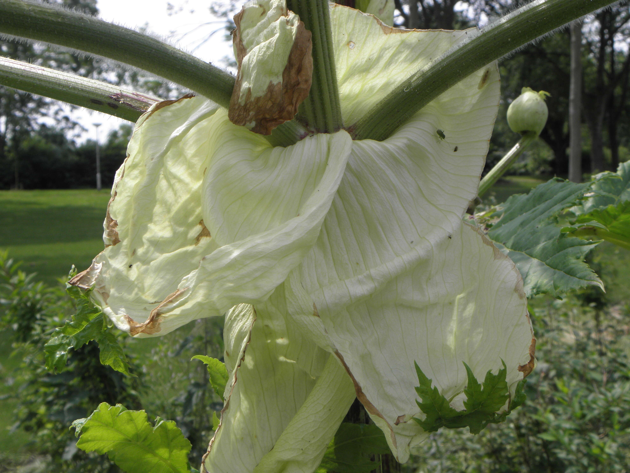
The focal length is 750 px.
Q: depth from camera for the dried brown papery tissue at (276, 93)
(in cm) Round it. Leave out the unit.
A: 47
Q: Work out which of the surface at (94, 319) and the jagged-edged leaf at (544, 239) is closer to the camera.
A: surface at (94, 319)
Q: Estimate the distance from the camera to the pale yellow-green petal at (209, 216). (in cm) Round it. Leave out the unit.
A: 49
Q: How far is the dried brown papery tissue at (276, 93) from the jagged-edged leaf at (544, 239), in cm? Round it. Leave out the unit.
A: 31
Q: Camera distance of the wrinkled white petal at (412, 237), in cm? Round it. Leave out the unit.
A: 48
